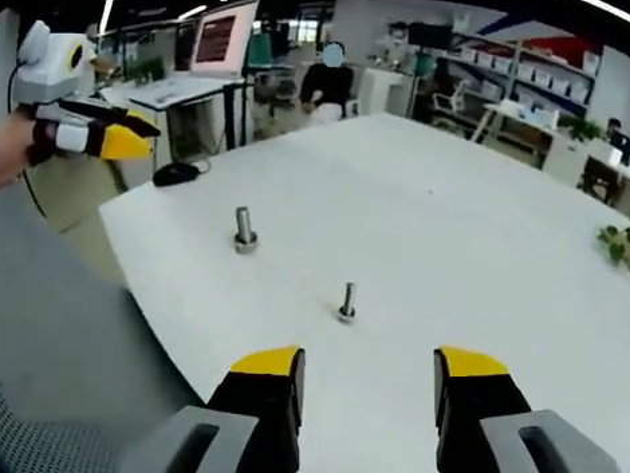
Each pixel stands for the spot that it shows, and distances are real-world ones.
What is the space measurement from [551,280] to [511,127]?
4549 mm

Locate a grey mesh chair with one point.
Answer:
(43,346)

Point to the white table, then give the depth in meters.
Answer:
[471, 227], 0.485 meters

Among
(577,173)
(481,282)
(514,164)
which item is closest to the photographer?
(481,282)

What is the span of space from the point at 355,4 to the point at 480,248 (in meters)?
6.455

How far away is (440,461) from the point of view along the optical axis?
6.2cm

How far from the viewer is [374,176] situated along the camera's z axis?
0.633m

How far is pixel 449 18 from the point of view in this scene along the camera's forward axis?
3750 mm

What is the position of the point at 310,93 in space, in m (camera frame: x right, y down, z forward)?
(-0.075, -1.259, 2.278)

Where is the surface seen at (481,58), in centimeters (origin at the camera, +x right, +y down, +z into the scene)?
(290.8, -327.0, 372.4)

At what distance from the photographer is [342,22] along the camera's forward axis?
4882mm

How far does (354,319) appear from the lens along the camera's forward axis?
32.2cm

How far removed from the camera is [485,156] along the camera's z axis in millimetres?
851

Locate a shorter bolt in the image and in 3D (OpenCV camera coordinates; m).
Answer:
(347,307), at (0.036, 0.080, 0.310)

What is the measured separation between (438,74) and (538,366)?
5.422 meters

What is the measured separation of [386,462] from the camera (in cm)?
18.9

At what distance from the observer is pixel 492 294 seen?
0.349 m

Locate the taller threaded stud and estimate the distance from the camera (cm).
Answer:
(244, 228), 39.1 cm

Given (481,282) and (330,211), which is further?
(330,211)

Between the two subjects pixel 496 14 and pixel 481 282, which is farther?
pixel 496 14

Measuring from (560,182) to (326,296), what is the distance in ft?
3.343
